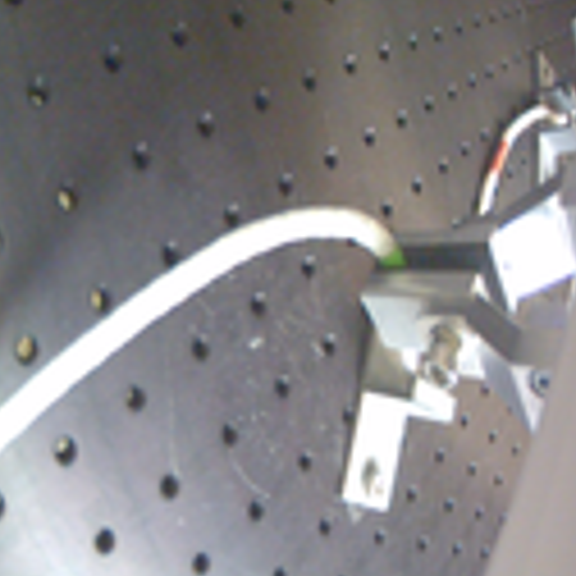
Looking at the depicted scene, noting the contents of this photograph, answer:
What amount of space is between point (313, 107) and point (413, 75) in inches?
2.75

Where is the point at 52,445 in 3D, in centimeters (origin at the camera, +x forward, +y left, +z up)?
(12.4, 6.6, -3.3)

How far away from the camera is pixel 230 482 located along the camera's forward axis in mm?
159

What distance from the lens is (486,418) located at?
0.261 metres

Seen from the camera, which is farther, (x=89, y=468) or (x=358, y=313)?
(x=358, y=313)

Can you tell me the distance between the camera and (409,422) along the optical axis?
8.53 inches

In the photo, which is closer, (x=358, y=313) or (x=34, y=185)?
(x=34, y=185)

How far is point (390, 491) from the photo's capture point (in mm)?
209

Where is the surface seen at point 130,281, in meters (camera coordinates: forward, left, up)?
(0.140, 0.047, 0.002)

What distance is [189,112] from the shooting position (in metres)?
0.152

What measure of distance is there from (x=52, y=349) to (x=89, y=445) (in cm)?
2.3

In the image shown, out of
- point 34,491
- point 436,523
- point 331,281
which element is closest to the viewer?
point 34,491

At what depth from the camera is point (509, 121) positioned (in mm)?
286

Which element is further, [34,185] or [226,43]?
[226,43]

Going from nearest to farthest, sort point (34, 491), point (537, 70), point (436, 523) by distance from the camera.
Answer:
point (34, 491)
point (436, 523)
point (537, 70)

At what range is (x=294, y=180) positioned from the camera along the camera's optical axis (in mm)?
178

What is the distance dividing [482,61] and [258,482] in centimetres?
22.4

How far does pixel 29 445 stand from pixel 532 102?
33.9 centimetres

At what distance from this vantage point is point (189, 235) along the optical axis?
0.499 ft

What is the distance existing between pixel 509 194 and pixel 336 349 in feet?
0.541

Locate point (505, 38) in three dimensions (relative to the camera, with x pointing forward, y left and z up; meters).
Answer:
(0.289, -0.145, 0.125)

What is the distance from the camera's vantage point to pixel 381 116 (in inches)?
8.20
